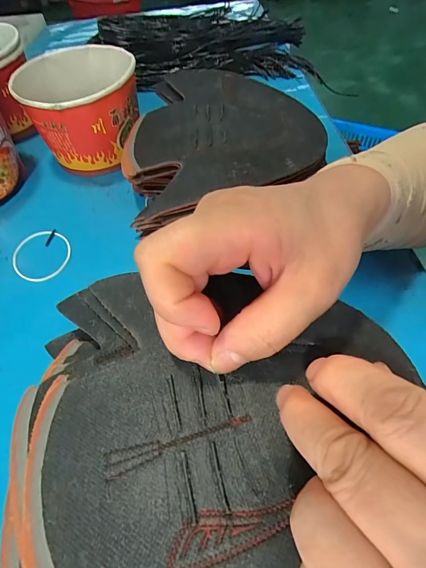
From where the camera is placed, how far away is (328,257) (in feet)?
0.457

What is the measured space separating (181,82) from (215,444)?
0.330m

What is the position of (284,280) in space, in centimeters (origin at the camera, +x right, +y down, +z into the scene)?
(2.9, -0.2, 14.1)

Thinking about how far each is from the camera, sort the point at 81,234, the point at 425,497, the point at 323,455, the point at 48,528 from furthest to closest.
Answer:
the point at 81,234 > the point at 48,528 > the point at 323,455 > the point at 425,497

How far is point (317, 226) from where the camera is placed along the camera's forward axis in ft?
0.453

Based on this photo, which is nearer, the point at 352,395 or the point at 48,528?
the point at 352,395

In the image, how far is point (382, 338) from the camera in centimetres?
17.4

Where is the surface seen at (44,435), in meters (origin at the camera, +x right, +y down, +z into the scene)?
(-0.074, 0.067, 0.151)

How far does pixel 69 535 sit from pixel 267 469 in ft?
0.253

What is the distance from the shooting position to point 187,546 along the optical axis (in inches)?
4.73

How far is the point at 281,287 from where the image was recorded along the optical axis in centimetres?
14.0

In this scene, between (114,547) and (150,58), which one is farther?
(150,58)

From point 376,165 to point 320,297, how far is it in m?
0.101

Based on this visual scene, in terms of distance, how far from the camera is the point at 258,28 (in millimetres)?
509

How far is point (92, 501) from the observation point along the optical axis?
0.131 meters

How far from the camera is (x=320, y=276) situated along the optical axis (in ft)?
0.454

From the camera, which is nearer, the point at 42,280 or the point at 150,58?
the point at 42,280

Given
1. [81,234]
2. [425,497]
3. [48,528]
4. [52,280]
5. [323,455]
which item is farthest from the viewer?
[81,234]

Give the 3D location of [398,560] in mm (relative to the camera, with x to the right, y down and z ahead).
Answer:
(45, 67, 83)

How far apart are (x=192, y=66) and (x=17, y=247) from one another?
0.337 m

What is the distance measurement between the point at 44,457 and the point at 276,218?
0.138 meters

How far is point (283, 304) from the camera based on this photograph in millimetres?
138

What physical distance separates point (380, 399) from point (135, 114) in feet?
1.145
